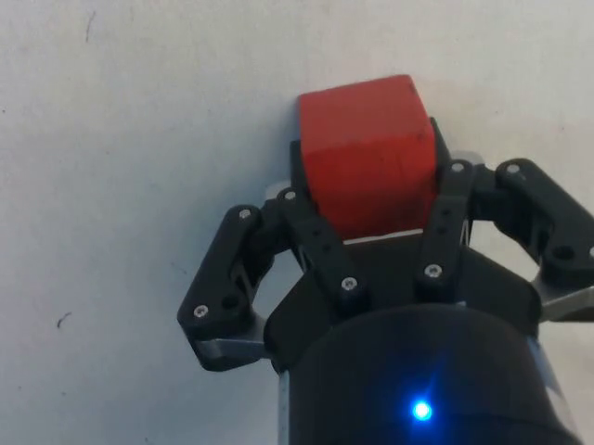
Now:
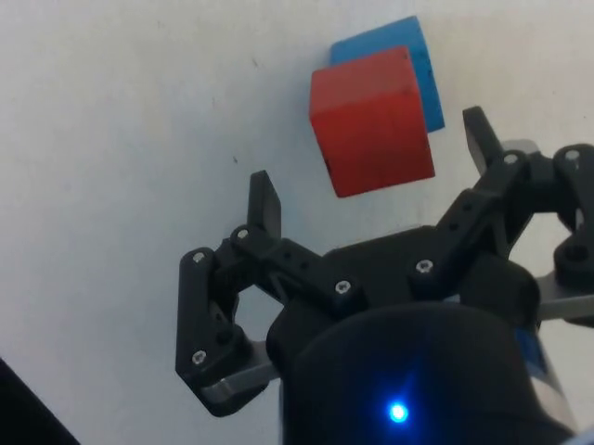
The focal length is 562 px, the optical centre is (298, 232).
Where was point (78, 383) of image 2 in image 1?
out of view
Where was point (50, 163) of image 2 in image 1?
out of view
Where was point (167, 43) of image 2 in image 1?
out of view
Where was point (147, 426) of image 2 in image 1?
out of view
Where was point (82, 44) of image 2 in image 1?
out of view
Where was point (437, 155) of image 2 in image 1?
out of view
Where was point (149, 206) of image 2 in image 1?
out of view
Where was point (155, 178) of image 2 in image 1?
out of view
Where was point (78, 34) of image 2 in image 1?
out of view
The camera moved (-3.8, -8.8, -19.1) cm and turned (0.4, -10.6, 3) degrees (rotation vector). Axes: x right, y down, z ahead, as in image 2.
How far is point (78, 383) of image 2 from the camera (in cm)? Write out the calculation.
Same point in image 1: out of view, so can't triangulate
Depth by eye ≈ 54.6 cm
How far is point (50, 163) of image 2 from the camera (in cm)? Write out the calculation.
Same point in image 1: out of view, so can't triangulate
Depth by eye ≈ 39.5 cm
